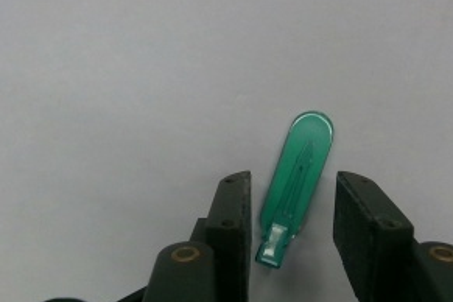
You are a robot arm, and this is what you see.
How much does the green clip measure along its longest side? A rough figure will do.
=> approximately 55mm
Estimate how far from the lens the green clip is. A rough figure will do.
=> approximately 116mm
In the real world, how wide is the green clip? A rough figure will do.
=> approximately 14mm
